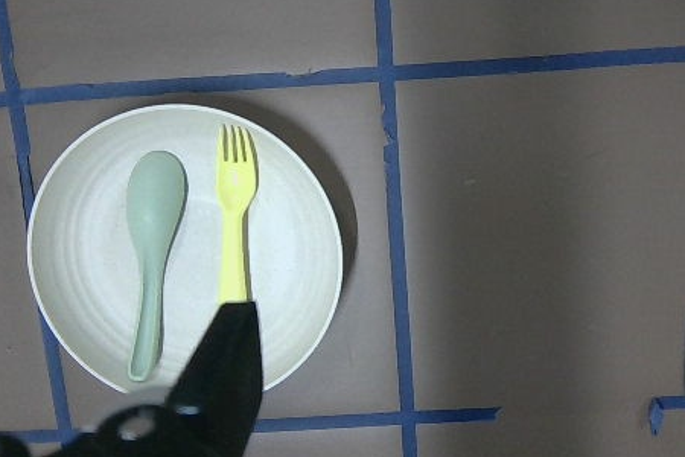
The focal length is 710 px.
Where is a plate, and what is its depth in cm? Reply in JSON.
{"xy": [84, 278], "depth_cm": 46.9}
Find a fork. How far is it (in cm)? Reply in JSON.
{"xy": [236, 178], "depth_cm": 45.4}
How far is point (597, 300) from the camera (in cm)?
47.7
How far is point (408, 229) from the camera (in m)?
0.470
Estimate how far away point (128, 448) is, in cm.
9.4
